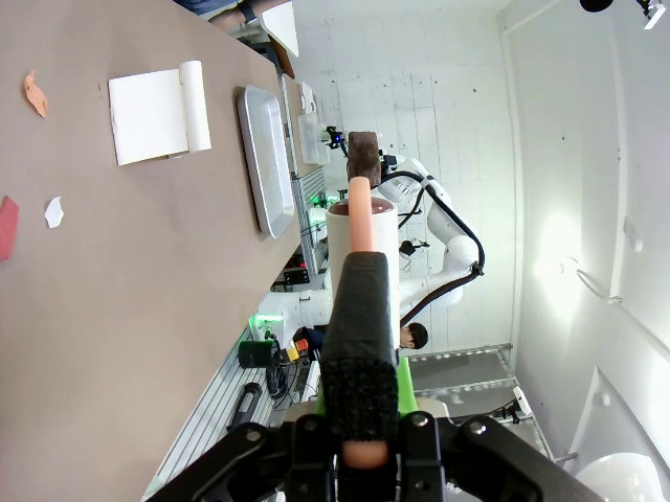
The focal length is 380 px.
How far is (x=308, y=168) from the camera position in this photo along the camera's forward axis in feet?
7.80

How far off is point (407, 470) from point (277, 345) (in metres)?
1.02

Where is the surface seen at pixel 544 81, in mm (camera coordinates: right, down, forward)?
(1743, -1462, 2584)

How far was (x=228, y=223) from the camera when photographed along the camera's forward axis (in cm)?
68.6

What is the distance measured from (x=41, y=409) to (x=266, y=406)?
3.164ft

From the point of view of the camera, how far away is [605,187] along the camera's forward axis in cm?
202.0

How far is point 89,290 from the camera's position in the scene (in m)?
0.32

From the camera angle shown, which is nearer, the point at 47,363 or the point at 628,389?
the point at 47,363

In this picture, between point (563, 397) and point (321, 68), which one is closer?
point (563, 397)

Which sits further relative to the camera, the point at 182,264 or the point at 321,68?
the point at 321,68

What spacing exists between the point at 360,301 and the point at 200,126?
362 millimetres

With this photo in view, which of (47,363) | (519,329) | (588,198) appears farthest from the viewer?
(519,329)

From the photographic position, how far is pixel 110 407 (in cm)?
31.7

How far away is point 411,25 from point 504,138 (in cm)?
147.4

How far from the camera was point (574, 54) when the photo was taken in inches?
80.03

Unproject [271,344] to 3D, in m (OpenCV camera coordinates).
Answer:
(-0.174, 0.241, 1.019)

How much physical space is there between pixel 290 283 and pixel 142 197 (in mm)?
1930

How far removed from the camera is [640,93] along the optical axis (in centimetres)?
146.3

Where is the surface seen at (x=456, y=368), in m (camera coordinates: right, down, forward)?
(1.370, 1.254, 3.999)

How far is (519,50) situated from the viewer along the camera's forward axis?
2889 mm

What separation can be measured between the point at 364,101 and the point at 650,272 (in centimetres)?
296.1

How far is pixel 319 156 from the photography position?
8.152ft

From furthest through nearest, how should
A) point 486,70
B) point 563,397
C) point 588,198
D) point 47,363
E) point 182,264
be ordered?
point 486,70
point 563,397
point 588,198
point 182,264
point 47,363
